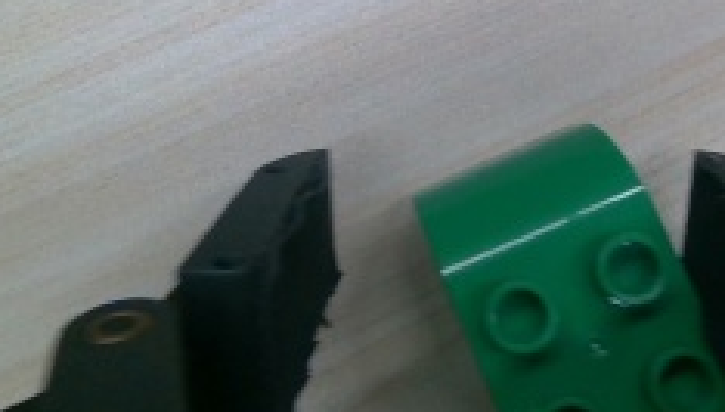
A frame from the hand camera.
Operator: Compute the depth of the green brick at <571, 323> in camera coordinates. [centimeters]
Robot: 8.7 cm.
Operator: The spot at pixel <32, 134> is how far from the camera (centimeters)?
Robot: 12.9 cm.
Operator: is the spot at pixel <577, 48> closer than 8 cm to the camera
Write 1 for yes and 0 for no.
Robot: 0
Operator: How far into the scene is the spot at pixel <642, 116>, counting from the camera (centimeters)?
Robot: 11.0 cm.
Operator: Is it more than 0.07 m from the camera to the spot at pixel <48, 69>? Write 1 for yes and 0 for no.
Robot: 1
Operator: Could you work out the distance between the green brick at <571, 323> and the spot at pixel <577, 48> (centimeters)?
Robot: 5.2 cm.
